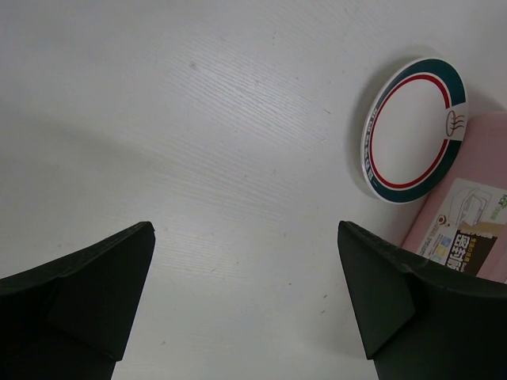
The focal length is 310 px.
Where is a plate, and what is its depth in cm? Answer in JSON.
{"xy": [416, 120], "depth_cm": 38.4}
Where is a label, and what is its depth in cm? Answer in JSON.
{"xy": [469, 223], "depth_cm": 37.9}
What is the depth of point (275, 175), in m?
0.328
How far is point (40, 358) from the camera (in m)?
0.074
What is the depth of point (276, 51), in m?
0.285
